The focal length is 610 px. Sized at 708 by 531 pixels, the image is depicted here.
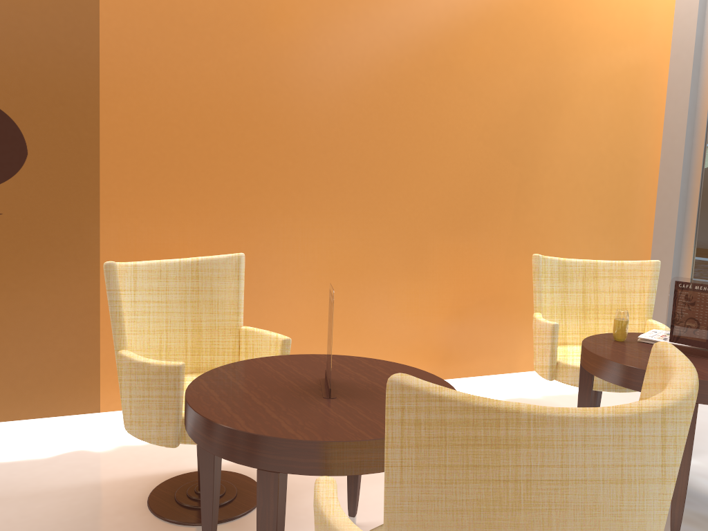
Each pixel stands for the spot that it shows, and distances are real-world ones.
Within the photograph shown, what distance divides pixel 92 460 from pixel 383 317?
184 centimetres

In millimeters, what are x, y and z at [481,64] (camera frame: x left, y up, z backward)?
(-830, 1307, -3991)

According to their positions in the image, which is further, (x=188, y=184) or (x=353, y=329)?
(x=353, y=329)

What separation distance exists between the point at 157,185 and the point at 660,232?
3731mm

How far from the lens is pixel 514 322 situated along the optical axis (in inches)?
171

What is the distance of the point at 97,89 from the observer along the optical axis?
309 centimetres

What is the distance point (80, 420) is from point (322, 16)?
2.63 meters

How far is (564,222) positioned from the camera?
4.43 meters

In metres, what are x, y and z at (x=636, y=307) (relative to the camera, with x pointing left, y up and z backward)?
(-1.66, -0.25, -3.61)

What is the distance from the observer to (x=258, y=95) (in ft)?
11.2

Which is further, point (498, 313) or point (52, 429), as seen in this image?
point (498, 313)

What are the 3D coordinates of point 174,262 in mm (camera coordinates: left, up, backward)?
(814, 14, -2783)

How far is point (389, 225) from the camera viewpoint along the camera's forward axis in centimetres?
385

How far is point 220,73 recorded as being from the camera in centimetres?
333

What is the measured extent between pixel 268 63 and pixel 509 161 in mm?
1760

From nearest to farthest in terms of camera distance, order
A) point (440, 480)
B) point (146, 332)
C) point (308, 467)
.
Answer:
point (440, 480), point (308, 467), point (146, 332)

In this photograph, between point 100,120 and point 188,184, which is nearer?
point 100,120

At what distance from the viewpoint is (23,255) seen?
304 centimetres

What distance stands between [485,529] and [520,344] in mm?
3577

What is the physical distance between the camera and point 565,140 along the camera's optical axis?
435cm

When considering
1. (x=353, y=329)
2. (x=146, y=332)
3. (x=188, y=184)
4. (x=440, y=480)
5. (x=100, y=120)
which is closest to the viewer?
(x=440, y=480)

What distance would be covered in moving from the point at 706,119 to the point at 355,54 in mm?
2710

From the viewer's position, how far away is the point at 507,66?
13.4 feet
